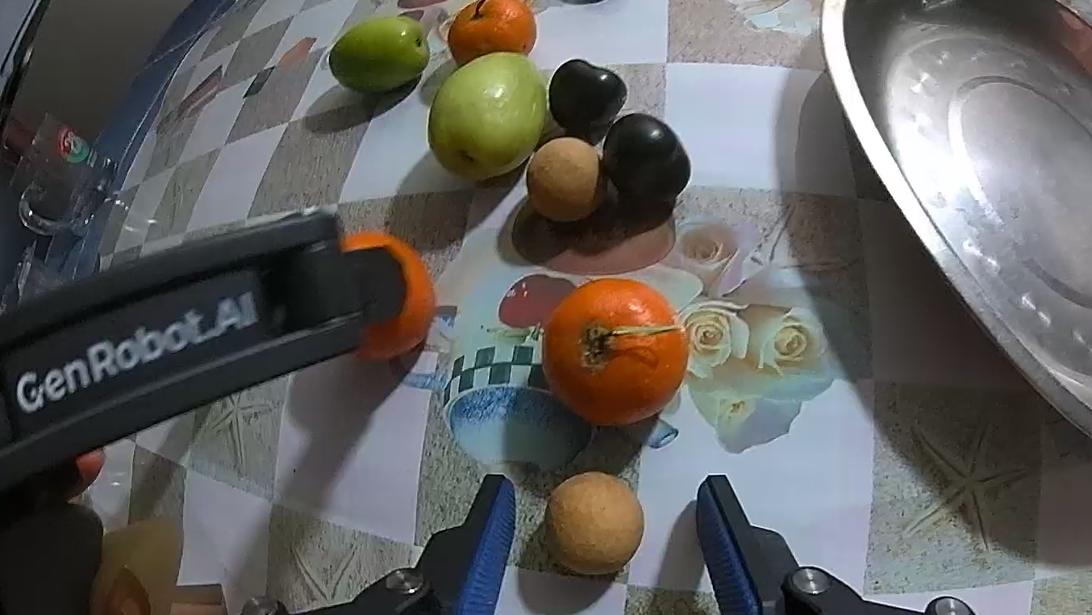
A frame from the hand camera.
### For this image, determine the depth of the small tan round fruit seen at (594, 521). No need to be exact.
About 11 centimetres.

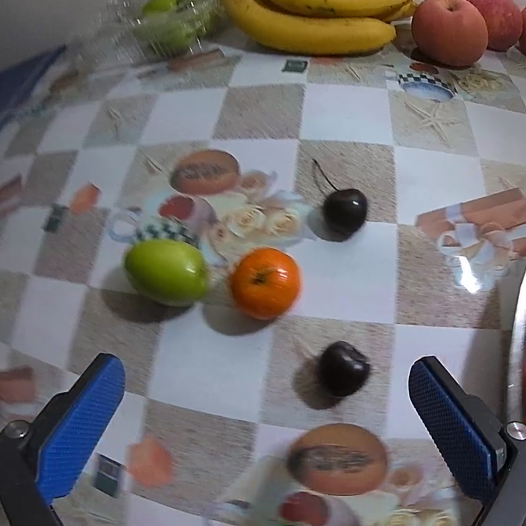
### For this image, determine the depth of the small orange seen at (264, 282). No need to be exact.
About 17 centimetres.

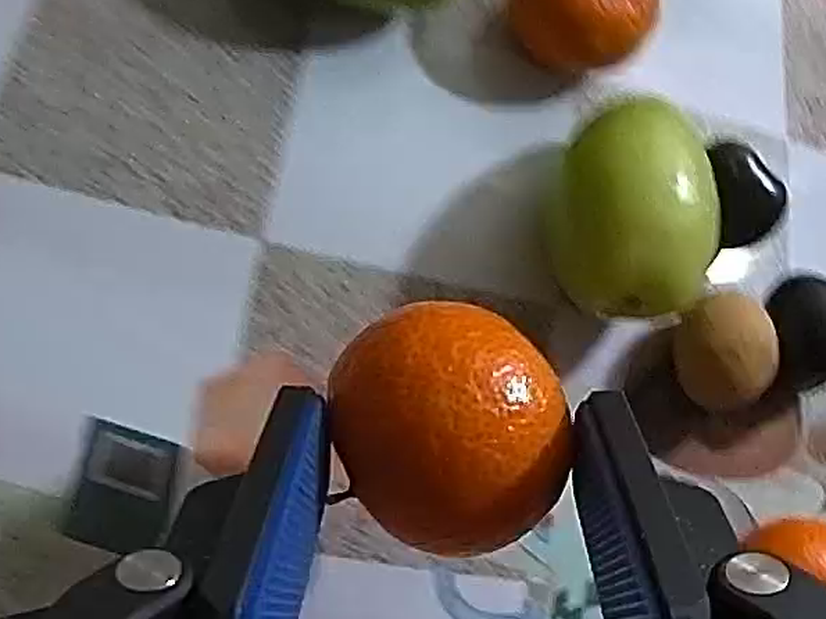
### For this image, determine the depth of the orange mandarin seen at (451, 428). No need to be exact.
About 11 centimetres.

